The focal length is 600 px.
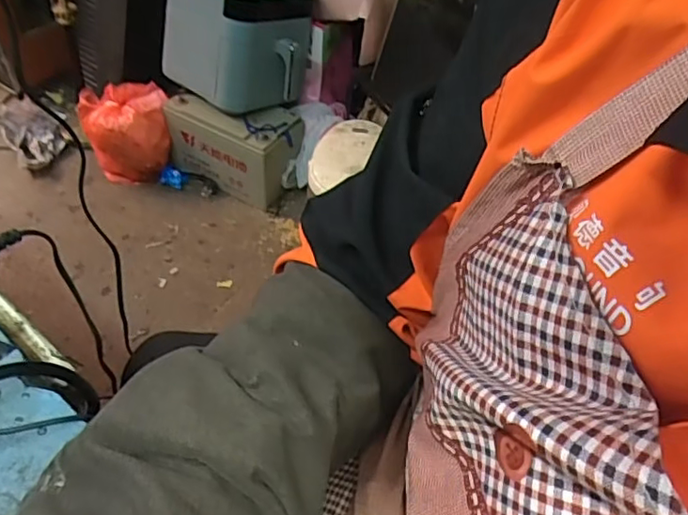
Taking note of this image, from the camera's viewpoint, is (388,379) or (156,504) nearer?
(156,504)

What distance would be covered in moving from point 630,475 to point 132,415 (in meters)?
0.200

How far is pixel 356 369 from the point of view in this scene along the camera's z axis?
31.2 cm

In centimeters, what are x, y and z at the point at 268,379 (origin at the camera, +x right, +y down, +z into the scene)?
(-3.5, 5.7, 27.8)

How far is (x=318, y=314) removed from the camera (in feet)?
1.046

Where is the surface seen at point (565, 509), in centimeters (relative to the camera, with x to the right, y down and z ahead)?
(6.5, 7.5, 17.7)

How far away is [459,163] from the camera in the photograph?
275 millimetres

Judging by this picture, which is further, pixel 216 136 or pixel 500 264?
pixel 216 136

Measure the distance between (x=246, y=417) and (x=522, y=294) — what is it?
0.419 feet

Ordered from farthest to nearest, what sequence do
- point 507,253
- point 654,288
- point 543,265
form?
point 507,253 > point 543,265 > point 654,288

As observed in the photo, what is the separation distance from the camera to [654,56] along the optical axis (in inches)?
7.44

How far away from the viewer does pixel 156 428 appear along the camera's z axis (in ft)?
0.814

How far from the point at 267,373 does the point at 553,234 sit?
14.7 centimetres

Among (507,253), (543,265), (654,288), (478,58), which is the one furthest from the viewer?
(478,58)

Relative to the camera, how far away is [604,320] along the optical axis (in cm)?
17.3

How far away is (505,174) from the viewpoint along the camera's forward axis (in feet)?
0.771

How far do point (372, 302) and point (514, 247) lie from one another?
131 mm

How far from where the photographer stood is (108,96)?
64.73 inches

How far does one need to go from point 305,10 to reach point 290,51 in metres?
0.229

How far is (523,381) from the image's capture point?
205 millimetres

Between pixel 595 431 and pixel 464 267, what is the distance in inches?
4.36

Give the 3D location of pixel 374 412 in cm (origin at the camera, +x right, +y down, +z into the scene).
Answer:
(1.6, 8.3, 32.0)

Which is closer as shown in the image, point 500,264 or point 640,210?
point 640,210
